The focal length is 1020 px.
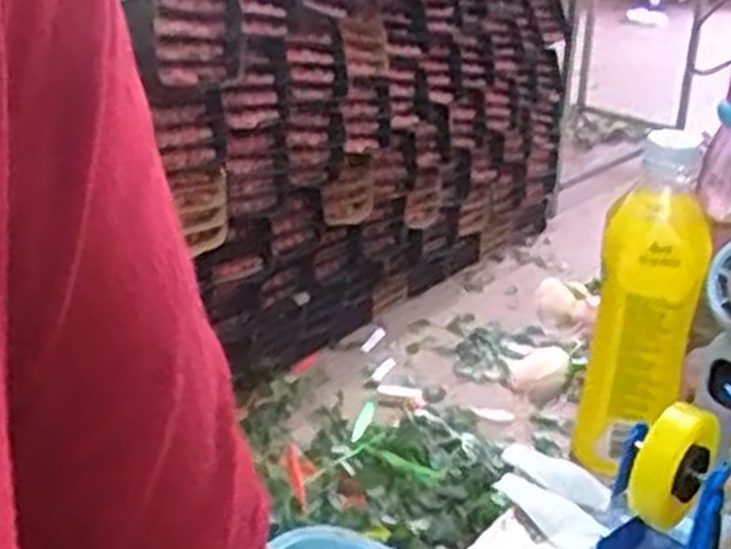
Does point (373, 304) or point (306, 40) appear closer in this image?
point (306, 40)

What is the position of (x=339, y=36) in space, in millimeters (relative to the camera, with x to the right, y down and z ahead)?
(-56, -506, 2162)

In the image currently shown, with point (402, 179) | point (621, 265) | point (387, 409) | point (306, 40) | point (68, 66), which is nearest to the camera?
point (68, 66)

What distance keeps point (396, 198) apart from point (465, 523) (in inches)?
45.74

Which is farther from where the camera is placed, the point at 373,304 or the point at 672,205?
the point at 373,304

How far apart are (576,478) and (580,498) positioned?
1.7 centimetres

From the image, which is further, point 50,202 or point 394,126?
point 394,126

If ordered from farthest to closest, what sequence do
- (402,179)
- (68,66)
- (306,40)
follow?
(402,179) → (306,40) → (68,66)

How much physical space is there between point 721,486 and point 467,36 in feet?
8.206

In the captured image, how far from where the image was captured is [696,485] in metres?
0.487

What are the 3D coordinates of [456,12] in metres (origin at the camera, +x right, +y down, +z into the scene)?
(0.242, -0.701, 2.730)

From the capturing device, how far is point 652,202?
24.47 inches

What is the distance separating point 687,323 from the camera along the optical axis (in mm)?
624

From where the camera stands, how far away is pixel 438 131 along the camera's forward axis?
2.771m

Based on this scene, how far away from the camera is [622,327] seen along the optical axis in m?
0.630

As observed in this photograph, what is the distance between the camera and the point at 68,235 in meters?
0.217

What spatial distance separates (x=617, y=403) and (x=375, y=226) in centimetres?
233.3

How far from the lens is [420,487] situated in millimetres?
2145

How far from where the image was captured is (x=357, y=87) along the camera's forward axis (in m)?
2.440

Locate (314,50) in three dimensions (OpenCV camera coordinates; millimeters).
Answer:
(-108, -472, 2149)

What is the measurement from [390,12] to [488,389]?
103.2cm

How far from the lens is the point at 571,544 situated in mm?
609

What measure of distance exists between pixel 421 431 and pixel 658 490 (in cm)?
196.0
